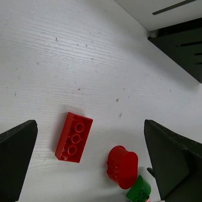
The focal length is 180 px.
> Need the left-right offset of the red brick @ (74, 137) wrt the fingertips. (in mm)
It comes to 24 mm left.
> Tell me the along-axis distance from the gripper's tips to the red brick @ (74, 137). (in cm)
3.9 cm in the pointing direction.
